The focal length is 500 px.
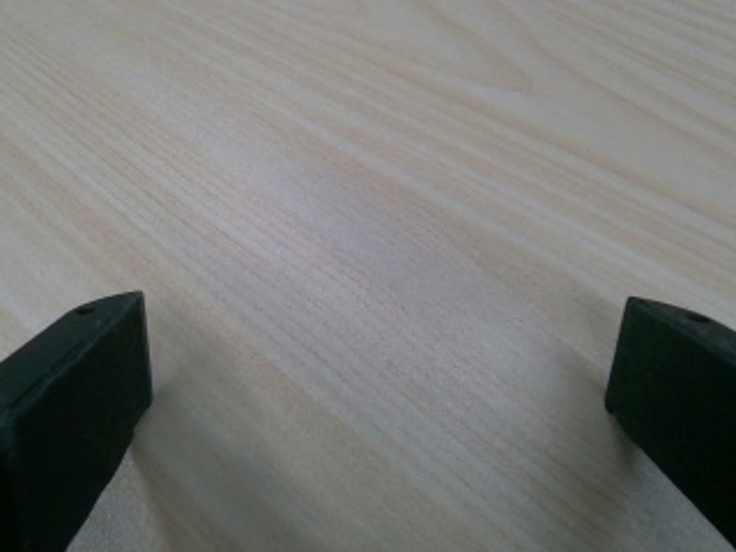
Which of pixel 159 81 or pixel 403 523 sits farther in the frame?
pixel 159 81

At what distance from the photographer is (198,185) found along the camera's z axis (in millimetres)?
120

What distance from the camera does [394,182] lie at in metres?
0.125

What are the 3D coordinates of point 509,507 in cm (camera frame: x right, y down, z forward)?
(2.5, 4.2, 9.2)

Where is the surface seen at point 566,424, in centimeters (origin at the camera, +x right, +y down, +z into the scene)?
(3.8, 2.9, 10.0)

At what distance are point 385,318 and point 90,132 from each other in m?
0.092

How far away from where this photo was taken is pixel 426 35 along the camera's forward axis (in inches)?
5.96

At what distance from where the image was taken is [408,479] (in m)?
0.093

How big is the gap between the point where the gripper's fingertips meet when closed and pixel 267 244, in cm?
2.7

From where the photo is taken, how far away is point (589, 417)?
101 millimetres

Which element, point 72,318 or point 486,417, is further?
point 486,417

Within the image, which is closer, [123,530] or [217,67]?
[123,530]

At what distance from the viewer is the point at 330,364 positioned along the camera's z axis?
102mm

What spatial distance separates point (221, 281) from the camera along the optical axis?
0.357 feet

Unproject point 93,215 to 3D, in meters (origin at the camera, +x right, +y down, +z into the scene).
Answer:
(-0.066, -0.015, 0.114)

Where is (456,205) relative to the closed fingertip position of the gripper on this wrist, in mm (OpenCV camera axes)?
(21, -23, 10)

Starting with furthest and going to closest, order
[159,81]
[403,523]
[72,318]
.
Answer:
[159,81]
[403,523]
[72,318]

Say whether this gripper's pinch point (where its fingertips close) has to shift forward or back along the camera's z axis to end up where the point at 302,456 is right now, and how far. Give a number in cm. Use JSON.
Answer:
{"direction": "back", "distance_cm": 1.9}

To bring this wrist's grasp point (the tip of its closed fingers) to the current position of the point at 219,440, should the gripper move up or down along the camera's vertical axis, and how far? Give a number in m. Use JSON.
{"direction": "down", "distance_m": 0.025}

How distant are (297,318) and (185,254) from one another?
3.1 centimetres

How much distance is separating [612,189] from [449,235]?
44 millimetres

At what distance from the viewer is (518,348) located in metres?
0.107

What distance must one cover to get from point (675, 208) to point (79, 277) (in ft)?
0.463

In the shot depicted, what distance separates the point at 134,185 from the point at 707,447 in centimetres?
12.3

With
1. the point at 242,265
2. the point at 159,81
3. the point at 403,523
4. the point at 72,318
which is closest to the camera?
the point at 72,318

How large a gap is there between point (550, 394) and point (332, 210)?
0.062 m

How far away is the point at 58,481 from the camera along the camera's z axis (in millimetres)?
57
